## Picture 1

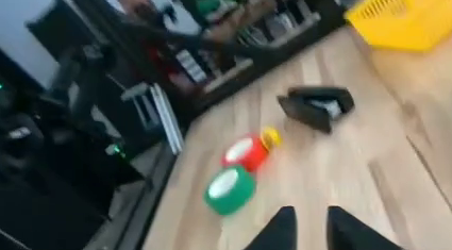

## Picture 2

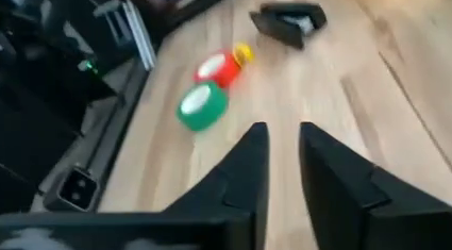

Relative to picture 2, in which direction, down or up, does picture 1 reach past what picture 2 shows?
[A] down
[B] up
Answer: [B]
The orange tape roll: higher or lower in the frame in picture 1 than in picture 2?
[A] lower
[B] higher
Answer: [A]
